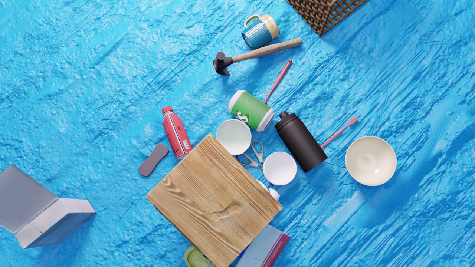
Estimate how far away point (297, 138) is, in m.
1.034
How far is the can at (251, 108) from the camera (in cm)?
110.2
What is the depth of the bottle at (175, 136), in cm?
112.2
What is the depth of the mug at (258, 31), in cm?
115.3
